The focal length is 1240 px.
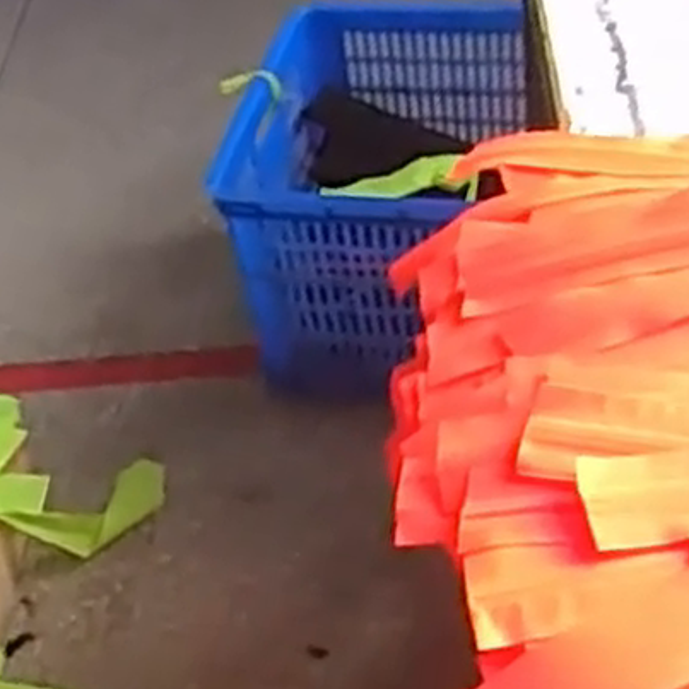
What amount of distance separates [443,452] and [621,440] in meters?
0.064

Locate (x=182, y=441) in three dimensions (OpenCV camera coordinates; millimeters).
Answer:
(-198, 120, 1526)

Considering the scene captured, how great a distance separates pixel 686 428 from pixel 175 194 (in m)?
1.895

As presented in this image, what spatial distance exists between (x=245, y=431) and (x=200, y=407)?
7.0cm

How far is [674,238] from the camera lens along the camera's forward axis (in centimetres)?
45.4

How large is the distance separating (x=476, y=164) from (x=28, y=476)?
3.103 ft

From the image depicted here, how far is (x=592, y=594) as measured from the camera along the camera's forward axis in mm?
370

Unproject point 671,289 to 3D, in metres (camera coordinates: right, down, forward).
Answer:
(0.116, -0.019, 0.438)

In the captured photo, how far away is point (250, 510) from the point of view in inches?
57.22

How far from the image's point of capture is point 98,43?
7.309 ft

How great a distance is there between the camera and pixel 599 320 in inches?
17.33

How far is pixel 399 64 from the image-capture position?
164.0 cm

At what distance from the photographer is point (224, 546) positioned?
141.4 centimetres

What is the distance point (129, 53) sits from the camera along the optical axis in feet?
7.243

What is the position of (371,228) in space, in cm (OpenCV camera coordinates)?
(3.0, -12.5, 134.7)

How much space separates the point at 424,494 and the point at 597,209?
5.71 inches

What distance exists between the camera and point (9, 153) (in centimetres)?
226.6
